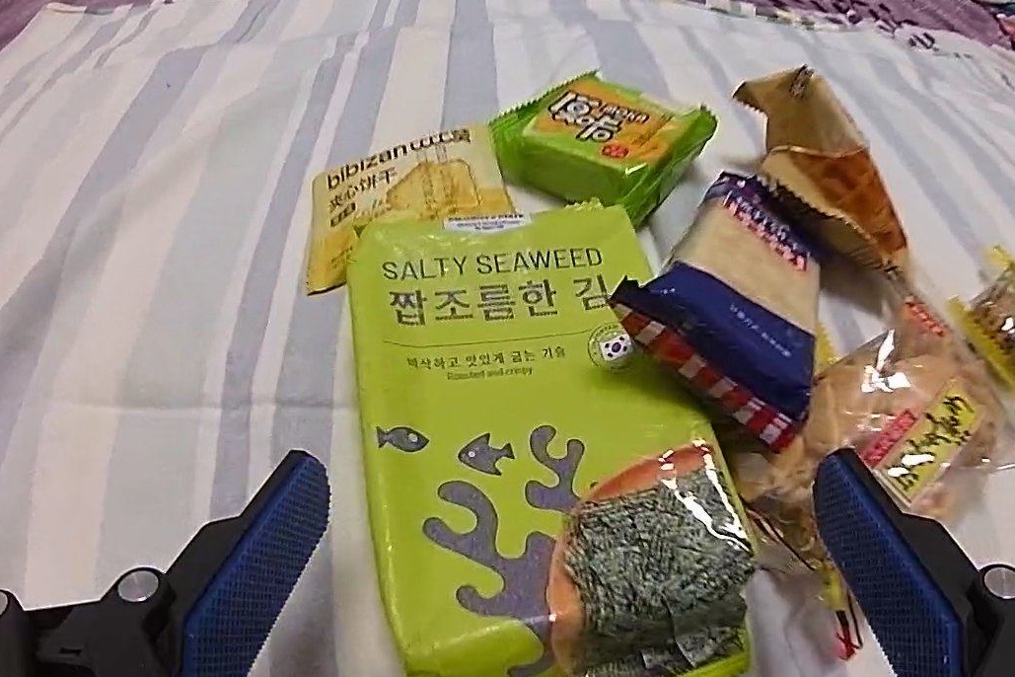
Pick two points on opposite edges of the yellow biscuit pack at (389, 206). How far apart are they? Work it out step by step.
Physical size ≈ 7.5 cm
Opposite edges: (310, 236), (498, 167)
Size in the image = √((498 - 310)² + (236 - 167)²) = 200 px
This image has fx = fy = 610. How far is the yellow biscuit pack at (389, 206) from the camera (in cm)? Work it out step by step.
Depth = focal length · physical size / size in the image = 610 · 7.5 / 200 = 22.9 cm
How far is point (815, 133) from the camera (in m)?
0.217
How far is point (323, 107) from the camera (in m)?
0.275
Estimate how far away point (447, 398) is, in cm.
14.0
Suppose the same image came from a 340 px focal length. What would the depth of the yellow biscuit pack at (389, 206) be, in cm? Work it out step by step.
Depth = focal length · physical size / size in the image = 340 · 7.5 / 200 = 12.8 cm
